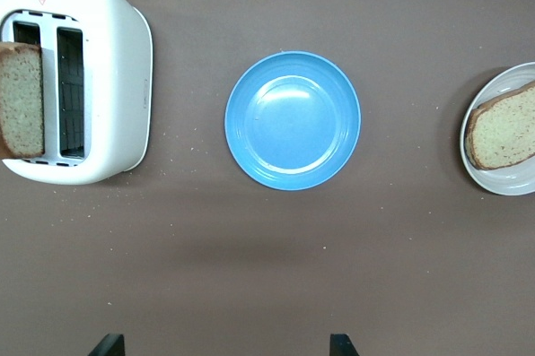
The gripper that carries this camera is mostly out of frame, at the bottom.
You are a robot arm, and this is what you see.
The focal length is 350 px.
> Relative to the hand, does the bread slice located at x=5, y=69 fall on the left or right?
Left.
> how much do i slide the jaws over and up or down so they're lined up on the blue plate located at x=293, y=123
In cm, please.
Right: 7.3cm / up: 16.1cm.
> How far ahead of the fingertips is the toaster located at x=92, y=38, measured along the gripper's pointing direction in cm?
19.9cm.
> How far forward until the jaws are level with the bread slice located at x=5, y=69 in cm?
14.9cm.
> The toaster located at x=92, y=38 is the target. How far do I shift sideways and vertically to align in cm?
Left: 14.8cm / up: 21.8cm.
> up/down in my cam frame to face the bread slice located at x=5, y=69
Up.
> How far does the TCP still need to travel forward to reach the level of the blue plate located at x=293, y=123 in cm?
37.4cm.
